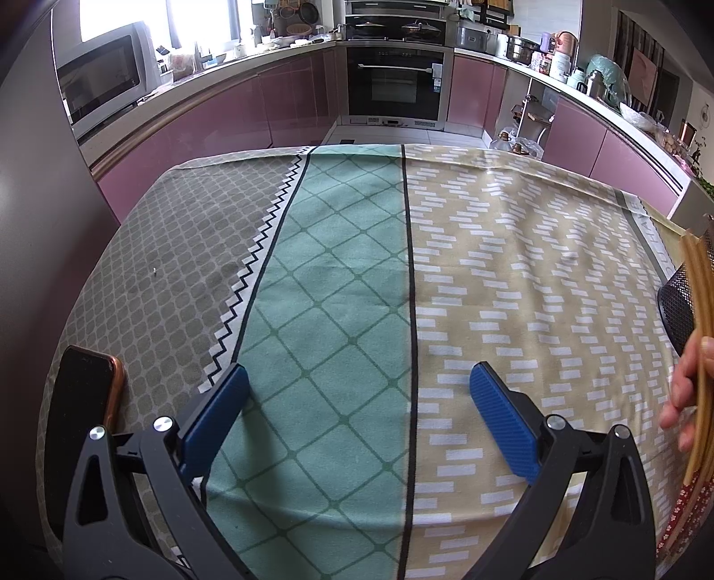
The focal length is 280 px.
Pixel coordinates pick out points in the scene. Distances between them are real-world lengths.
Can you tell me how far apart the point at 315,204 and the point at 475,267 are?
11.5cm

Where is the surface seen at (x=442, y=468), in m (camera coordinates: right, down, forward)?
(0.033, 0.072, 0.090)

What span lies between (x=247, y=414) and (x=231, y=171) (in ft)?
0.71

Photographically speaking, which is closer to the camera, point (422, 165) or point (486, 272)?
point (486, 272)

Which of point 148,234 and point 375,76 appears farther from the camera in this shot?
point 375,76

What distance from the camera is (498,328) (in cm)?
12.8

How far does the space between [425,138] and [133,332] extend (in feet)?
7.42

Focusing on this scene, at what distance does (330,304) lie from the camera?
138mm

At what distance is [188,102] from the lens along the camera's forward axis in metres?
0.43

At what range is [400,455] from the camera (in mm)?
94

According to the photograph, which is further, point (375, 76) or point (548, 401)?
point (375, 76)

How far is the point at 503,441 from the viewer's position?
75 millimetres

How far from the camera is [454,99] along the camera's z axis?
1.76m

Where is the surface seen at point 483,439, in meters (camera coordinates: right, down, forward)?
(0.053, 0.064, 0.096)

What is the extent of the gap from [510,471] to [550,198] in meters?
0.23

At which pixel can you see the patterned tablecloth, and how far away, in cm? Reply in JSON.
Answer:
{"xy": [348, 268], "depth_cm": 15.2}

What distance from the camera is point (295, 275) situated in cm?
15.0

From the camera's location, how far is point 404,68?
5.209 feet
